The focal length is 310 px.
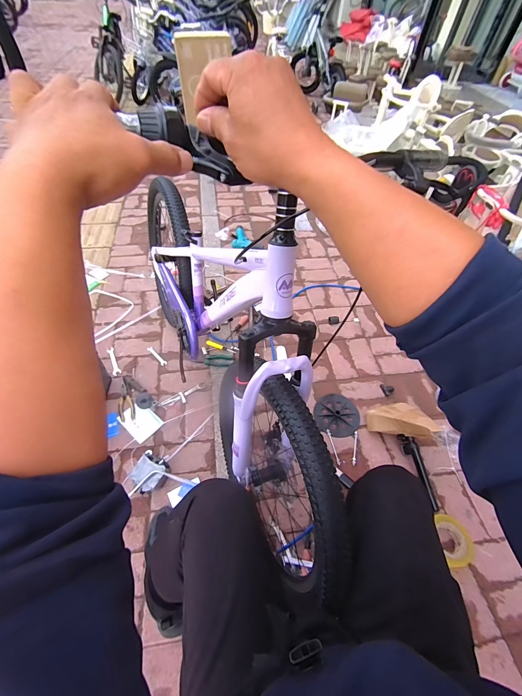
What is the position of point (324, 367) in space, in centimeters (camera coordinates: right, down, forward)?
(25.8, 8.1, 125.6)

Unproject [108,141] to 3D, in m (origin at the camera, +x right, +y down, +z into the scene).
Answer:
(-0.110, -0.149, 0.222)

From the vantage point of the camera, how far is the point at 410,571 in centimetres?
48.5

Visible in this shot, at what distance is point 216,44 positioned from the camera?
1.817 metres

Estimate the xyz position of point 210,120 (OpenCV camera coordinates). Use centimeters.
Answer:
(-4.6, -21.0, 28.4)

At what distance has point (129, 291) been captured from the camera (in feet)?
4.871

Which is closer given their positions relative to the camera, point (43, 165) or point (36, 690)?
point (36, 690)

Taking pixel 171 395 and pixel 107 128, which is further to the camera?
pixel 171 395

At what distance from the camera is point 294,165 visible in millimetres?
243

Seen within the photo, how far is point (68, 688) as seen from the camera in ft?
0.423

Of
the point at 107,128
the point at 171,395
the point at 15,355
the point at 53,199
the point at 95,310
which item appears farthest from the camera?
the point at 95,310

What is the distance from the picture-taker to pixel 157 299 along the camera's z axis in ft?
4.828

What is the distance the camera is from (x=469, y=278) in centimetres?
20.7

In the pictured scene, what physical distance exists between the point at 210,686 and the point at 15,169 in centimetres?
57.1

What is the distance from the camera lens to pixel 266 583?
45.9cm

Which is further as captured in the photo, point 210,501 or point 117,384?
point 117,384

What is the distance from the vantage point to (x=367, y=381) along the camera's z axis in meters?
1.239

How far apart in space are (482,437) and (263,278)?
0.398 metres

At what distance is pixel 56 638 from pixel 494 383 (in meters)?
0.280

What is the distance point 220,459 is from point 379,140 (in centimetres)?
170.3

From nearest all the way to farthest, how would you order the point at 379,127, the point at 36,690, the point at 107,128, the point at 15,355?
the point at 36,690, the point at 15,355, the point at 107,128, the point at 379,127

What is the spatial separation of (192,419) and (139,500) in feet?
0.990

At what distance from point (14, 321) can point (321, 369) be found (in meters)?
1.162
